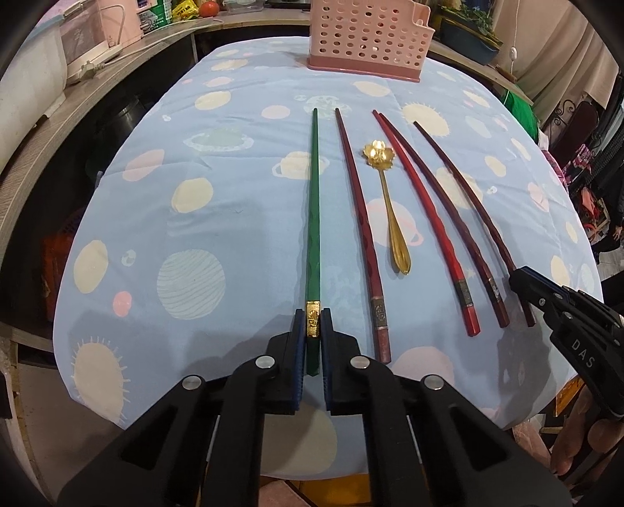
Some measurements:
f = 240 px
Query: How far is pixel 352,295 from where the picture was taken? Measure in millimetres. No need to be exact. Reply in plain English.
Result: Depth: 138 mm.
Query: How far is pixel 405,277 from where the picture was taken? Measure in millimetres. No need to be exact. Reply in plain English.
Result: Depth: 145 mm.
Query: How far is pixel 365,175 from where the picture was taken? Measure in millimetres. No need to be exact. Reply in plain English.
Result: Depth: 182 mm.
